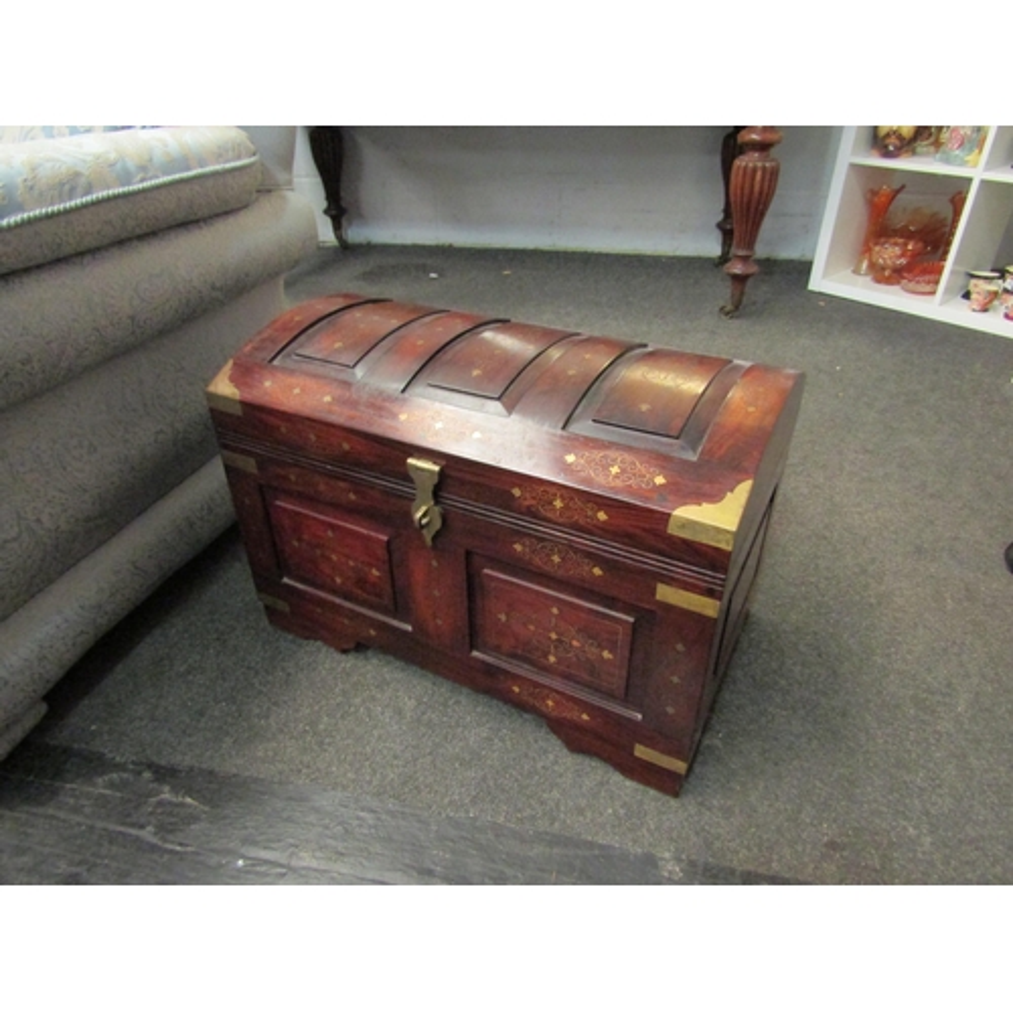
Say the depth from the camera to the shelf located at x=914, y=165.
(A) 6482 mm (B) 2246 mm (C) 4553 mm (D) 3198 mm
B

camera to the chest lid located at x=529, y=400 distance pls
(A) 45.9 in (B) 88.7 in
A

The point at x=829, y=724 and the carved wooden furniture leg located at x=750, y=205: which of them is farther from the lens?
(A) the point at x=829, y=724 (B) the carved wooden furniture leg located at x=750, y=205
B

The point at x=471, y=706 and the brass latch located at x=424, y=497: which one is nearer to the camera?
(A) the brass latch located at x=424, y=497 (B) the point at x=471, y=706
A

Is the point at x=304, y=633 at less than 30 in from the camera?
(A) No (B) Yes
A

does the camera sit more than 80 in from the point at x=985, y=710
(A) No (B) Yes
A

